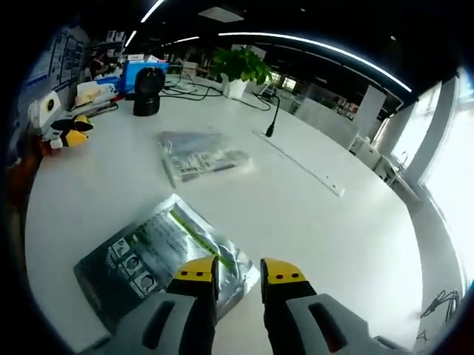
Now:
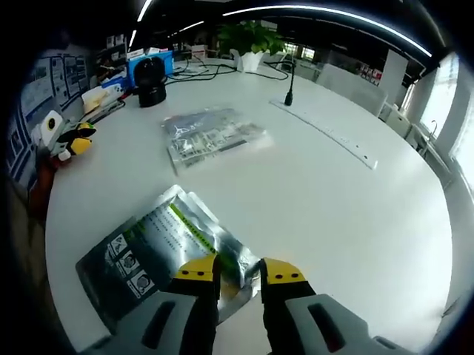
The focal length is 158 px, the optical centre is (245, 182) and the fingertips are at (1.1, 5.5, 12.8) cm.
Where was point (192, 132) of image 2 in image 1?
[187, 150]
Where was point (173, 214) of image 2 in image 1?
[174, 219]
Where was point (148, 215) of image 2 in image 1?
[149, 220]
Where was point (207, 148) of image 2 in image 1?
[202, 167]
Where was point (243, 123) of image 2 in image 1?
[231, 148]
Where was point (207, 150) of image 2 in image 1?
[202, 169]
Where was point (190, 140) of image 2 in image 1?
[186, 158]
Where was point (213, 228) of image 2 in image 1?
[211, 233]
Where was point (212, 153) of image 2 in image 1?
[207, 172]
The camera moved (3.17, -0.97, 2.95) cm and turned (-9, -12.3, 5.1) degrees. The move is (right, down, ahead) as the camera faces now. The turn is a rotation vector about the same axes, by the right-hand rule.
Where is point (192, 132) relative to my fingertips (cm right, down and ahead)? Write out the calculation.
Match in image 1: (187, 150)
Lens distortion: small
Without the rotation = (187, 150) rotated by (9, 12.3, -5.1) degrees = (218, 129)
Shift in x = 218 - 192 = 26 px
Pixels from centre = 218 - 245 = -27 px
Depth = (focal length * move right - pixels from centre * move ahead) / shift = (158 * 3.17 - (-27) * 2.95) / 26 = (500.86 - (-79.65)) / 26 = 580.51 / 26 = 22.3 cm
Right of the camera: about -8.1 cm
Down from the camera: about -7.7 cm
From the fingertips = (right, down, depth) - fingertips = (-8.1, -7.7, 22.3) - (1.1, 5.5, 12.8) = (-9.2, -13.2, 9.5) cm
Between the fingers? no
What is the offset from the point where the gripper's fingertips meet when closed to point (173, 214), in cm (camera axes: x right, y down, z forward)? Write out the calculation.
Match in image 1: (174, 219)
Lens distortion: small
Without the rotation = (174, 219) rotated by (9, 12.3, -5.1) degrees = (215, 196)
Shift in x = 215 - 173 = 42 px
Pixels from centre = 215 - 245 = -30 px
Depth = (focal length * move right - pixels from centre * move ahead) / shift = (158 * 3.17 - (-30) * 2.95) / 42 = (500.86 - (-88.5)) / 42 = 589.36 / 42 = 14.0 cm
Right of the camera: about -7.0 cm
Down from the camera: about 3.1 cm
From the fingertips = (right, down, depth) - fingertips = (-7.0, 3.1, 14.0) - (1.1, 5.5, 12.8) = (-8.1, -2.4, 1.2) cm
Between the fingers? no
